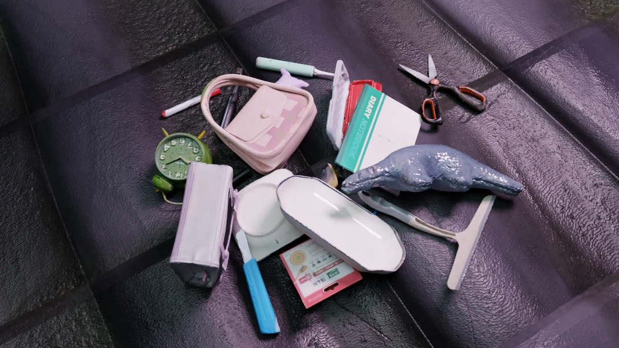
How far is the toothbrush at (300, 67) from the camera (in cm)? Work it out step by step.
Opposite edges: (255, 62), (334, 75)
Physical size parallel to the image plane ≈ 18.9 cm
Size in the image = sqrt((334 - 255)^2 + (75 - 62)^2) = 80 px
Focal length ≈ 530 px
Distance = focal length * physical size / size in the image = 530 * 18.9 / 80 = 125.2 cm
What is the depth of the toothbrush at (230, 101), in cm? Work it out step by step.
Opposite edges: (241, 67), (225, 128)
Physical size parallel to the image plane ≈ 14.5 cm
Size in the image = sqrt((241 - 225)^2 + (128 - 67)^2) = 63 px
Distance = focal length * physical size / size in the image = 530 * 14.5 / 63 = 122.0 cm
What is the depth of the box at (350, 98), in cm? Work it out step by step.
Opposite edges: (380, 84), (334, 148)
Physical size parallel to the image plane ≈ 17.0 cm
Size in the image = sqrt((380 - 334)^2 + (148 - 84)^2) = 79 px
Distance = focal length * physical size / size in the image = 530 * 17.0 / 79 = 114.1 cm
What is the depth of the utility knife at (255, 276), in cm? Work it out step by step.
Opposite edges: (237, 231), (271, 334)
Physical size parallel to the image plane ≈ 20.0 cm
Size in the image = sqrt((271 - 237)^2 + (334 - 231)^2) = 108 px
Distance = focal length * physical size / size in the image = 530 * 20.0 / 108 = 98.1 cm
